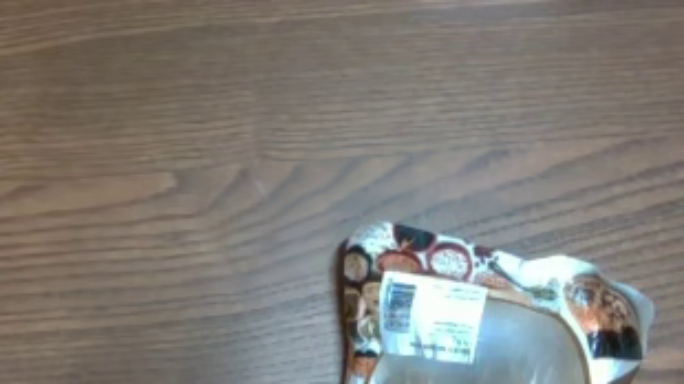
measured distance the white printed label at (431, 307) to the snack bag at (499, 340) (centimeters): 3.3
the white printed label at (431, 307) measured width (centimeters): 4.7
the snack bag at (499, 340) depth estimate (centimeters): 31.0
